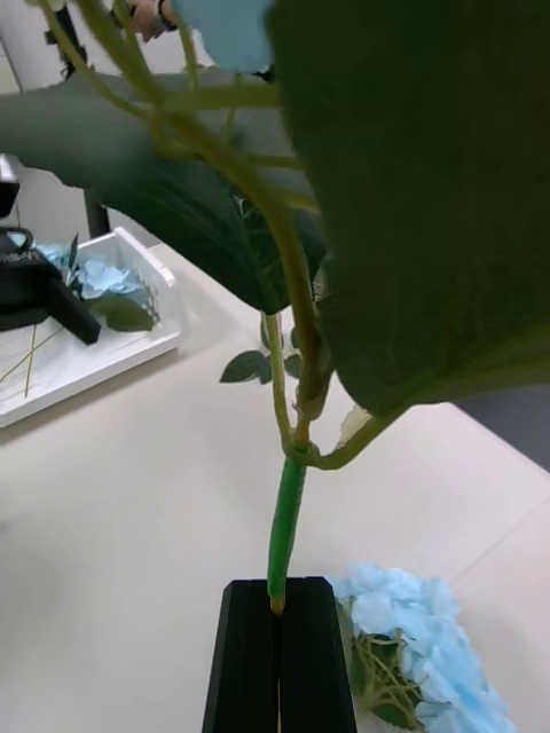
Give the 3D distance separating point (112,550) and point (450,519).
0.358 m
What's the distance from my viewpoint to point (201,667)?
0.390 m
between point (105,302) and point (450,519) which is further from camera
point (105,302)
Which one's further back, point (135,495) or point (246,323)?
point (246,323)
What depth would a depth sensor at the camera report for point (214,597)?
0.433 m
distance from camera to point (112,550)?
0.480 m
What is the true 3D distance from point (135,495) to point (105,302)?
0.340 m
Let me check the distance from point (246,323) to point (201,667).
0.500 m
